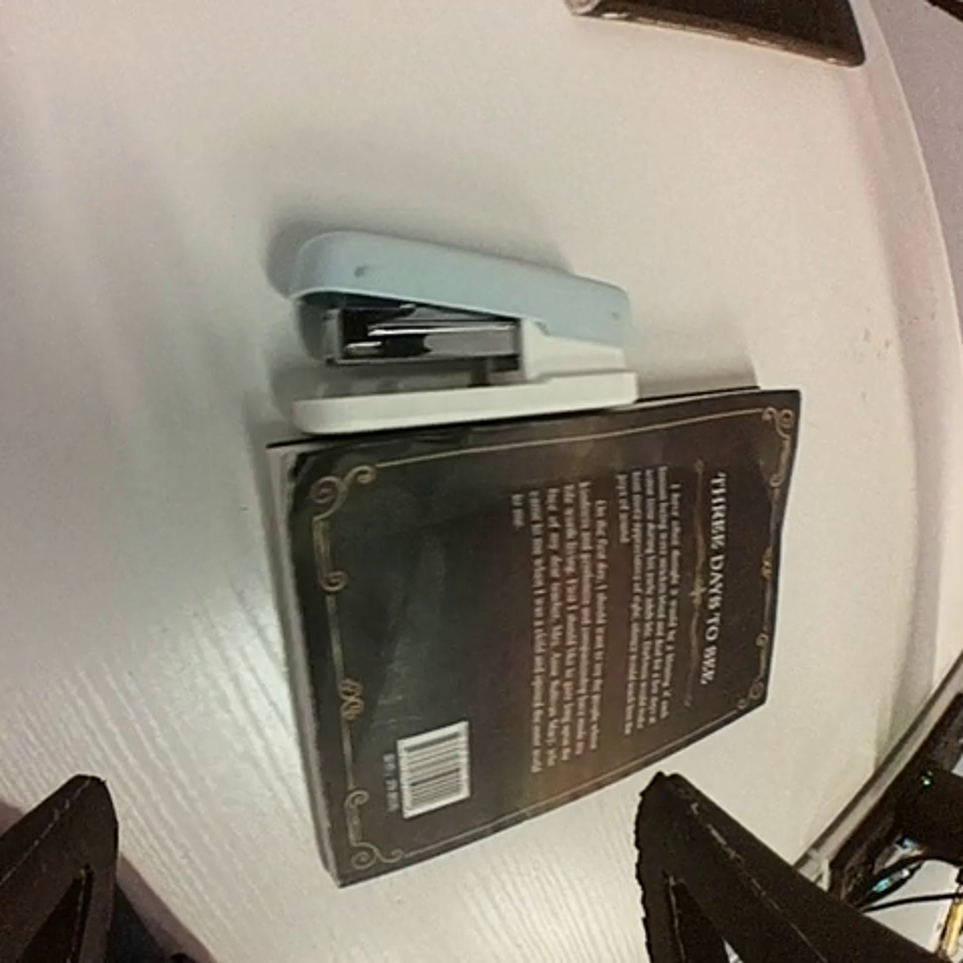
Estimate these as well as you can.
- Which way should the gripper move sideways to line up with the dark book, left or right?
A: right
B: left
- A
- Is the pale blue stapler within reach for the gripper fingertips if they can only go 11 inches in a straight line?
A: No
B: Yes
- B
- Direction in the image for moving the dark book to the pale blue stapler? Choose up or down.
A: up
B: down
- A
